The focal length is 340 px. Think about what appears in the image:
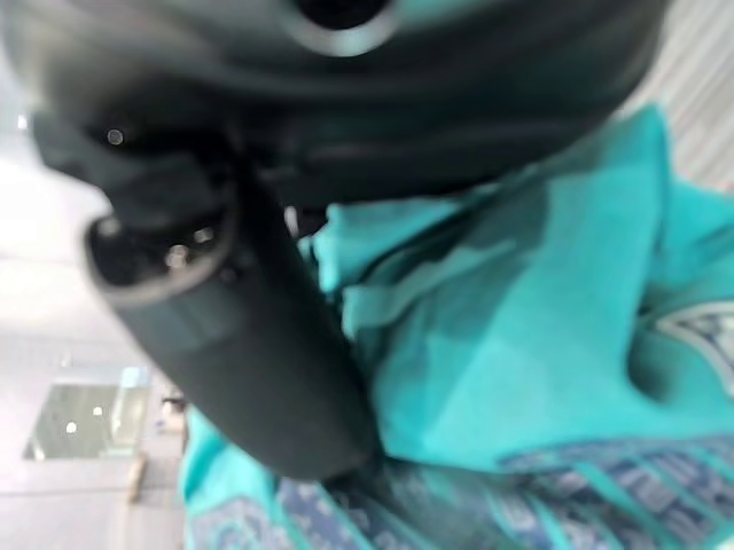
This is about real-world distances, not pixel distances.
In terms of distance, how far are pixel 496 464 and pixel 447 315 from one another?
0.034 meters

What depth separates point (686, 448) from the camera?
7.2 cm

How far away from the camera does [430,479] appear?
0.085 metres

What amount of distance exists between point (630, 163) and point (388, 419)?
82 millimetres

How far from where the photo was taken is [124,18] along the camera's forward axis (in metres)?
0.043

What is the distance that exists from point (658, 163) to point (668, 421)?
0.188 feet

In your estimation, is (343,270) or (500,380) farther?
(343,270)

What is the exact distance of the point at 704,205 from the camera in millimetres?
88

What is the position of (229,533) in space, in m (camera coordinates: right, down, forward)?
(-0.036, 0.065, 0.092)

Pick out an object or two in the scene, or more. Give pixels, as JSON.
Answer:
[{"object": "teal cloth", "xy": [516, 354]}]

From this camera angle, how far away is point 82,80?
49mm

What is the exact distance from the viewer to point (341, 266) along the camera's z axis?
103 mm

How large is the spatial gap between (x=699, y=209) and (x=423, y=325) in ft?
0.253

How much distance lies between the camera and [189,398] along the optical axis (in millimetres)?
70

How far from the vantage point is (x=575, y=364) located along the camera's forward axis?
0.072 meters

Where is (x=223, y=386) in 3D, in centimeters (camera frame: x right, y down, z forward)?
(-2.8, 1.9, 6.8)

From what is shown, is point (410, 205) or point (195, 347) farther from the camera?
point (410, 205)

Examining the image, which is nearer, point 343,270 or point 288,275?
point 288,275
